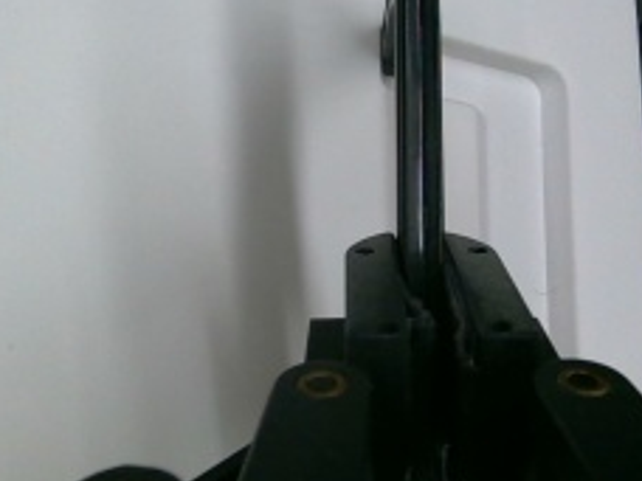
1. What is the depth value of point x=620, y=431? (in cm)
About 6.1 centimetres from the camera.
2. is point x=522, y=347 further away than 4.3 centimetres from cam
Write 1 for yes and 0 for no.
1
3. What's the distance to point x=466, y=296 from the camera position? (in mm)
87 millimetres.
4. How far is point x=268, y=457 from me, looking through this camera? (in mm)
Roughly 61 millimetres.
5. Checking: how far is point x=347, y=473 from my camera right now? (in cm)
Depth: 5.8 centimetres.
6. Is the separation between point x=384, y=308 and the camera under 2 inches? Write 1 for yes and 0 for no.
0
